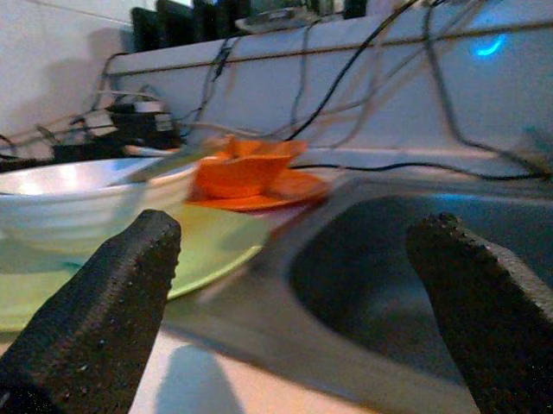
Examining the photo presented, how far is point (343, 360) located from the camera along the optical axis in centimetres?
16.4

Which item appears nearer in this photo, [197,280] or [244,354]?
[244,354]

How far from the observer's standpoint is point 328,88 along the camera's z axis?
55.4cm

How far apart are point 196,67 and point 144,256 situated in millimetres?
682

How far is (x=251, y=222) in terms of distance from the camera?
1.015 feet

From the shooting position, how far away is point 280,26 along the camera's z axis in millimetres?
550

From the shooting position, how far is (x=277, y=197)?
17.20 inches

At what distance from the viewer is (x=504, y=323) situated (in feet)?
0.225

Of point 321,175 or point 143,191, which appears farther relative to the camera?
point 321,175

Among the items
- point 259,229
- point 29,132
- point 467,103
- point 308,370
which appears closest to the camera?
point 308,370

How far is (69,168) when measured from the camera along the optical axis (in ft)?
1.042

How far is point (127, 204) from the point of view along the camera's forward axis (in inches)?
8.82

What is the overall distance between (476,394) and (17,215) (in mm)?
242

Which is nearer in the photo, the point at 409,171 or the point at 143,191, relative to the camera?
the point at 143,191

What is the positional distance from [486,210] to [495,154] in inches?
3.85

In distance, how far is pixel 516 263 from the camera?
0.071 meters

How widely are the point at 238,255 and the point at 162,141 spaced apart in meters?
0.529

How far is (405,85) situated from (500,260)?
1.606ft

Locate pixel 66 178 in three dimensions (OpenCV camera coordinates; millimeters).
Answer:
(-188, -22, 311)

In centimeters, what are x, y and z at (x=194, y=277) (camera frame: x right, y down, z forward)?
(-5.2, 4.8, 22.1)

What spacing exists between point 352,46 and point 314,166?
0.193 m

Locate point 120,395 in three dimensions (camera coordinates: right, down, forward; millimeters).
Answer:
(-30, 38, 67)

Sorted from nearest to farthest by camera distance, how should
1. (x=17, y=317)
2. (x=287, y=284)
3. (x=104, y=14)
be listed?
(x=17, y=317), (x=287, y=284), (x=104, y=14)
